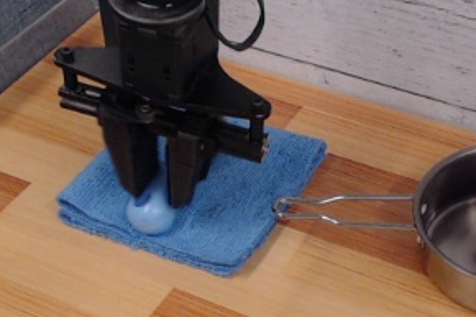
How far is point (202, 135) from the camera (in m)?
0.450
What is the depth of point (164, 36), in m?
0.414
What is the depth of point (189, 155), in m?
0.452
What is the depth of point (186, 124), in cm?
44.9
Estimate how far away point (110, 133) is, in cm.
46.0
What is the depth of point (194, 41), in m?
0.433
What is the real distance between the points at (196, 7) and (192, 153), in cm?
7.0
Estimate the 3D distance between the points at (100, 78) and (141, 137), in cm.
3.8
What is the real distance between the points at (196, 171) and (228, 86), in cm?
4.2
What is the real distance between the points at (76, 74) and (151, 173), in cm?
6.3
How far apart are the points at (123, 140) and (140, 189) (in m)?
0.036
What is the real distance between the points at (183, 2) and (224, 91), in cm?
5.0
